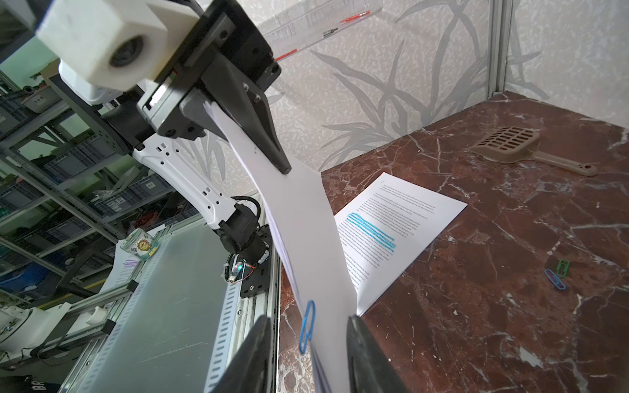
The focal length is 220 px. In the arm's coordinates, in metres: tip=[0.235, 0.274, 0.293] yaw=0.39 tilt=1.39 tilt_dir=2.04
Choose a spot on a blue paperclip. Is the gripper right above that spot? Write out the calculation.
Blue paperclip: pixel (553, 277)
Where the gripper would land: (321, 339)
Error right in the picture ≈ 0.241 m
Error up in the picture ≈ 0.134 m
Picture right, in the arm's axes = (cos(yaw), sin(yaw)) = (cos(0.39), sin(0.39)) = (0.925, 0.380)
Picture up, in the arm's axes = (-sin(yaw), cos(yaw)) = (-0.380, 0.925)
Move = error right · picture right + error up · picture up = 0.241 · (0.925, 0.380) + 0.134 · (-0.380, 0.925) = (0.172, 0.216) m
Goal = tip + move = (0.235, 0.274) + (0.172, 0.216) = (0.407, 0.490) m
Length of the move = √(0.172² + 0.216²) = 0.276 m
Lined up (within 0.02 m)? 0.276 ≥ 0.02, so no
